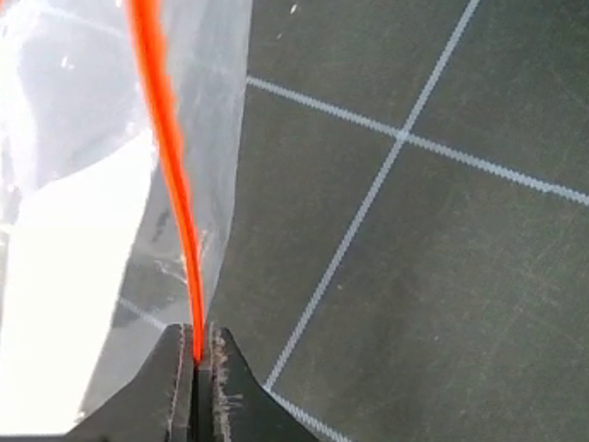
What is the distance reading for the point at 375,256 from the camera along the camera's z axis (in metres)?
0.248

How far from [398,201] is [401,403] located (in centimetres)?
7.2

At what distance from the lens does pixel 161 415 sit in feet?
0.294

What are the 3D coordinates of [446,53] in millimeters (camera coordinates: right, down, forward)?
(55, -61, 260)

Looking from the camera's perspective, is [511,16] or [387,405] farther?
[511,16]

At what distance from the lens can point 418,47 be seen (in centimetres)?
26.5

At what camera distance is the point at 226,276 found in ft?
0.870

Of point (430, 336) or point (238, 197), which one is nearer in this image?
point (430, 336)

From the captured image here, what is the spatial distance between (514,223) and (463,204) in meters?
0.018

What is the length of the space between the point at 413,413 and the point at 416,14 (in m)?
0.149

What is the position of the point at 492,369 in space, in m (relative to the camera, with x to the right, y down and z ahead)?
(0.064, 0.049, 0.225)

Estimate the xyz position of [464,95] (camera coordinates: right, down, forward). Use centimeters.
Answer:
(6.0, -4.5, 25.3)

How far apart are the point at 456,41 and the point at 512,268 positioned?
8.7cm

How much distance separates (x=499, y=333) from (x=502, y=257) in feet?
0.083

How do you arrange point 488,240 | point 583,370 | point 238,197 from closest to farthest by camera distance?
point 583,370 → point 488,240 → point 238,197

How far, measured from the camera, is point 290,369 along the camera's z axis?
24.7cm

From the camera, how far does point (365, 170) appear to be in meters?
0.258

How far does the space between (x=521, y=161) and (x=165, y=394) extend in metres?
0.178

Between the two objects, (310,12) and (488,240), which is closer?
(488,240)

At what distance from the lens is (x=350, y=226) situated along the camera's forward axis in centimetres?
25.4

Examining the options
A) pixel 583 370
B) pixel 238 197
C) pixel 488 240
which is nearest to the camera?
pixel 583 370

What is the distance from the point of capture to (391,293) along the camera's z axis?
0.242m

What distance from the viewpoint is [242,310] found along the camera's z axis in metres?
0.259
